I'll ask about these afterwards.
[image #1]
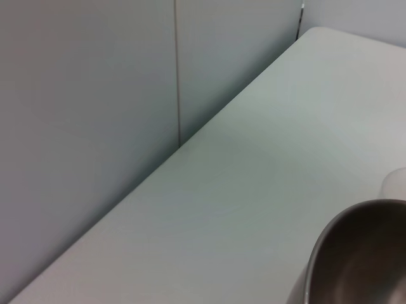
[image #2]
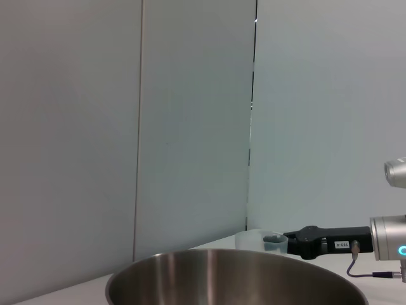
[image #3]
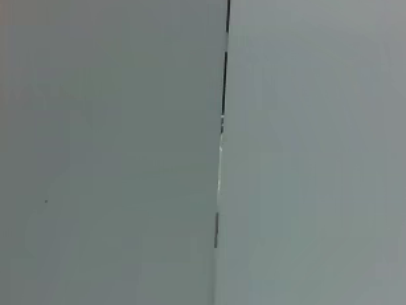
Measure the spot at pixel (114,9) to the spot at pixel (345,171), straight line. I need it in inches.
Approx. 12.1 inches.
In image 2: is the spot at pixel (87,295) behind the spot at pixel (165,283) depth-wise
Yes.
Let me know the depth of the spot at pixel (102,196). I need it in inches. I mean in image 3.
Approx. 30.5 inches.
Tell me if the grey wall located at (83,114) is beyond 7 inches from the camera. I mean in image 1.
Yes.
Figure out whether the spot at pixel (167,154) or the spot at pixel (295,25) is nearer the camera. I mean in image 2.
The spot at pixel (167,154).
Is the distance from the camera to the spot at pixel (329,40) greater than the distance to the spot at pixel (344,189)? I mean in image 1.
Yes.
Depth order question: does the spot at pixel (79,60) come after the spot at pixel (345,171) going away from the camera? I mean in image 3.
No.
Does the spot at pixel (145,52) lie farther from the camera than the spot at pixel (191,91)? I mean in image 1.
No.
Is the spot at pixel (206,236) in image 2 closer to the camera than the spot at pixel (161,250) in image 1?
No.
